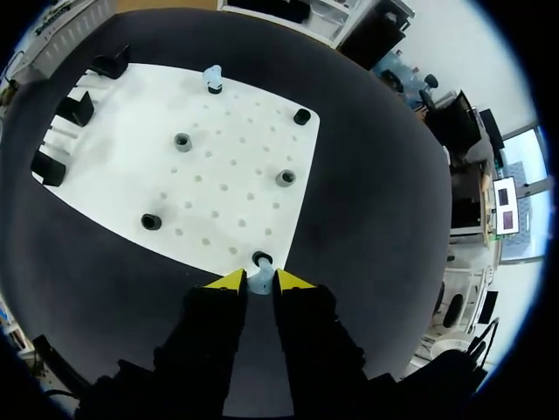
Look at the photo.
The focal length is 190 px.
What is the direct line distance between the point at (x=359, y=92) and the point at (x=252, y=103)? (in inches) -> 6.2 inches
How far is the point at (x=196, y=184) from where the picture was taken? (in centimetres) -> 12.5 centimetres
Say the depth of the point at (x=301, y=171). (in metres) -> 0.148 metres
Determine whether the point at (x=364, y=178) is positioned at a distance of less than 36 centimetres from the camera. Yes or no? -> Yes
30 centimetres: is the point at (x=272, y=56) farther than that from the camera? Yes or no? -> No
